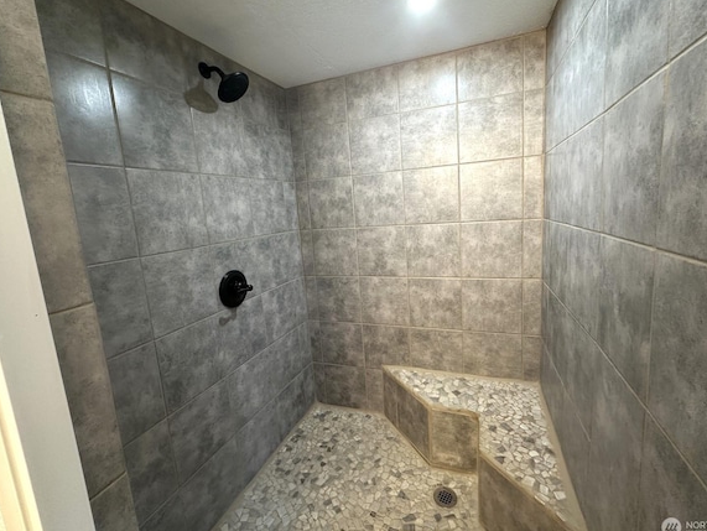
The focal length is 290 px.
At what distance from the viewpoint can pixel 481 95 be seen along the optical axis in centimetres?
143

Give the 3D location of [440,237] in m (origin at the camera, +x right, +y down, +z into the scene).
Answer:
(0.51, -0.17, 1.64)

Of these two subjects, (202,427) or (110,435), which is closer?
(110,435)

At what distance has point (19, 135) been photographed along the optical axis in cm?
38

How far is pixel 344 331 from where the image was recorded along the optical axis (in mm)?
1985

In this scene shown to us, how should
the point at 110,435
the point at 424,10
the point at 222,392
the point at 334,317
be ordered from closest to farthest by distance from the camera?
the point at 110,435 < the point at 424,10 < the point at 222,392 < the point at 334,317

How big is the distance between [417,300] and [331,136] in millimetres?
1148

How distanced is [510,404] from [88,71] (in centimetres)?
218

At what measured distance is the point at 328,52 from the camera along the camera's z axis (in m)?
1.41

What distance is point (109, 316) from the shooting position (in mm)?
968

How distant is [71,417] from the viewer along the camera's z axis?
430 mm

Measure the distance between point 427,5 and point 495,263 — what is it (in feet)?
4.03

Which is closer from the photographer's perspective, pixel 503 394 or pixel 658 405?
pixel 658 405

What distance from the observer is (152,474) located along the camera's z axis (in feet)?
3.67

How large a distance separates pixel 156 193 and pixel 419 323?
1483 millimetres

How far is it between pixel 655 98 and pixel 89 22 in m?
1.52

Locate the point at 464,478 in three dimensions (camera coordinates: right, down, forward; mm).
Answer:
(576, 1081, 1498)

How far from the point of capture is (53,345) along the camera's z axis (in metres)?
0.40

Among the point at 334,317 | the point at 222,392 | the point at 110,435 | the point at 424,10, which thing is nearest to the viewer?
the point at 110,435

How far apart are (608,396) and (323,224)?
1565 mm

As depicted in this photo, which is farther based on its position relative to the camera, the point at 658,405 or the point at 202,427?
the point at 202,427

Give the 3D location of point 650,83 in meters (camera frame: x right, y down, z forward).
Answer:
(0.58, -0.35, 0.52)

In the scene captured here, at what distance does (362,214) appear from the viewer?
5.87 feet
